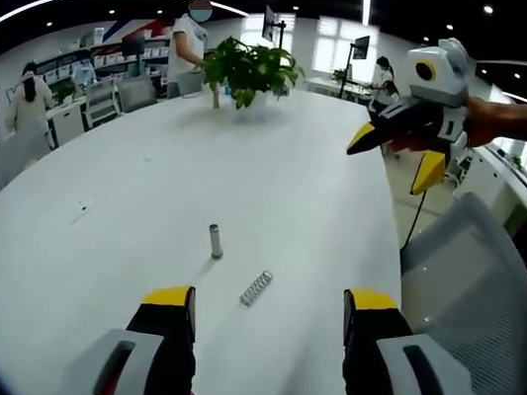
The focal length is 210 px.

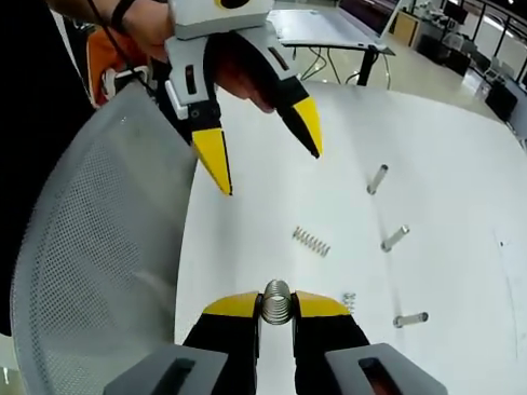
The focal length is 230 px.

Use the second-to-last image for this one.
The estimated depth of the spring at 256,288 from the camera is 0.24 m.
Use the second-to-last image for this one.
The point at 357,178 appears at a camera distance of 0.49 m.
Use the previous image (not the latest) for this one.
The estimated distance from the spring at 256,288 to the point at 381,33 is 6.11 m.
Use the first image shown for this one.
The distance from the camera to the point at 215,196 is 0.38 m.
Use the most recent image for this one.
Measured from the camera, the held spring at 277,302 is 0.11 m away.
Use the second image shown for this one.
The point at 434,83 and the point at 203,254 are 3.75 m apart.
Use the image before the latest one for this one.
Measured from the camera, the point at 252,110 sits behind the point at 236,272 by 0.49 m.
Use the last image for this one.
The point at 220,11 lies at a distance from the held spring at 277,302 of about 0.19 m.
